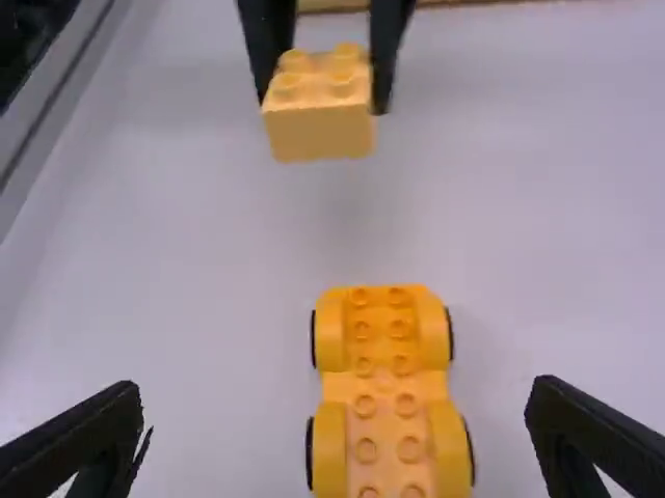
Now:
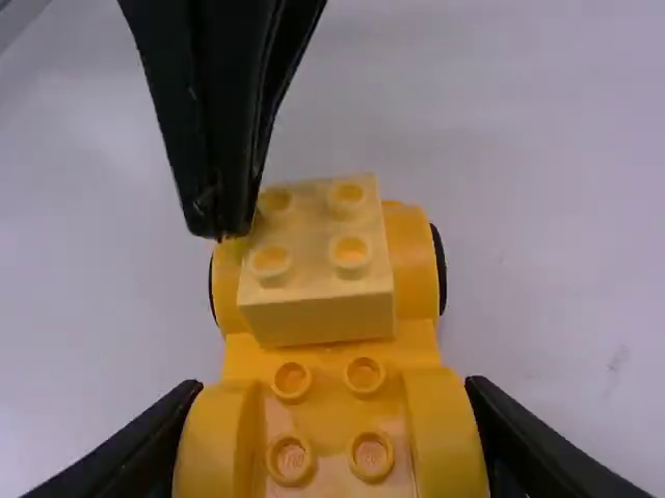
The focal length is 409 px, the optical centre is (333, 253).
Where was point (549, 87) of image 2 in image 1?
[512, 180]
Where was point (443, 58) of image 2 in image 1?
[438, 143]
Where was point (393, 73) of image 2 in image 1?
[399, 153]
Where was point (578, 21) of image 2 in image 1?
[542, 119]
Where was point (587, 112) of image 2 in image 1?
[536, 205]
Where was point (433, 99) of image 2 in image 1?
[428, 181]
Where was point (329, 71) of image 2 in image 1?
hidden
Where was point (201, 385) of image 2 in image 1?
on the gripper
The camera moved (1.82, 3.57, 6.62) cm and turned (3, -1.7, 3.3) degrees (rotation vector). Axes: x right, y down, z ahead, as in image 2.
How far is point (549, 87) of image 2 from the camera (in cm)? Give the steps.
Same point in image 1: (512, 180)
Lens distortion: small
Corrected for the turn = (512, 180) rotated by (-3, 1.7, -3.3) degrees = (521, 191)
Disparity in y = 191 − 87 = 104 px
Pixels from centre = 191 − 253 = -62 px
Depth = (focal length × move down − pixels from centre × move ahead) / disparity = (409 × 3.57 − (-62) × 6.62) / 104 = (1460.13 − (-410.44)) / 104 = 1870.57 / 104 = 18.0 cm
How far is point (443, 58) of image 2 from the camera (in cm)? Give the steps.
Same point in image 1: (438, 143)
Lens distortion: small
Corrected for the turn = (438, 143) rotated by (-3, 1.7, -3.3) degrees = (444, 159)
Disparity in y = 159 − 58 = 101 px
Pixels from centre = 159 − 253 = -94 px
Depth = (focal length × move down − pixels from centre × move ahead) / disparity = (409 × 3.57 − (-94) × 6.62) / 101 = (1460.13 − (-622.28)) / 101 = 2082.41 / 101 = 20.6 cm
